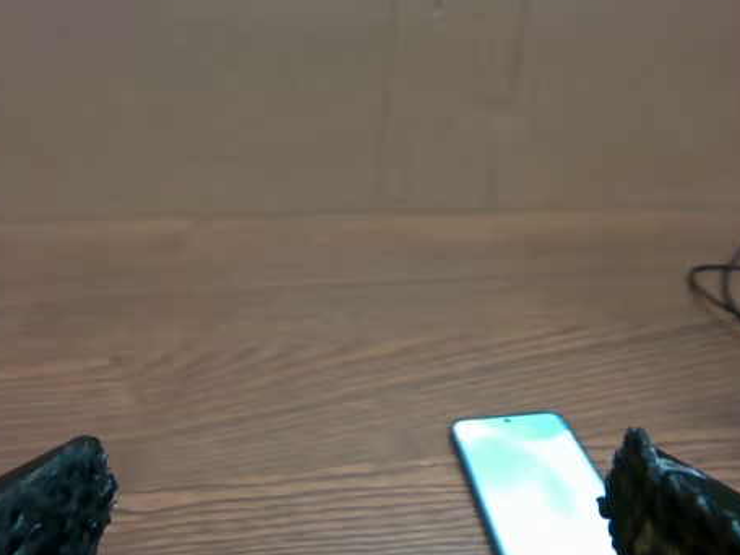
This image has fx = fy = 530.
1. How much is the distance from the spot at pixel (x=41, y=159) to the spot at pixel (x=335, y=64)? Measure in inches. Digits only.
12.8
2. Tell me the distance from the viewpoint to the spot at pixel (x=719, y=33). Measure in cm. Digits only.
62.2
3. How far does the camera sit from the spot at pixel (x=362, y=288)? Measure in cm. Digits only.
48.6
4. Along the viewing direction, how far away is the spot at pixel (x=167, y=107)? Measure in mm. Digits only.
552
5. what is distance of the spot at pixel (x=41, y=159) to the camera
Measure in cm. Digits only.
55.2
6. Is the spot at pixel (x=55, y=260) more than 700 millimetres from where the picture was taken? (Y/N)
N
